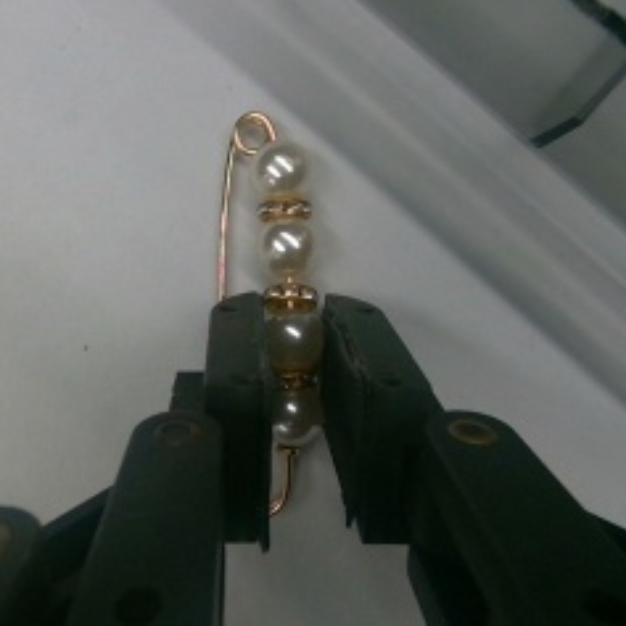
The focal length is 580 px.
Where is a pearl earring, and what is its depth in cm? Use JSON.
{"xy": [278, 167], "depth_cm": 10.7}
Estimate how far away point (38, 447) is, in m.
0.114
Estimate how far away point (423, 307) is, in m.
0.109
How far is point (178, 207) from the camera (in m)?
0.111
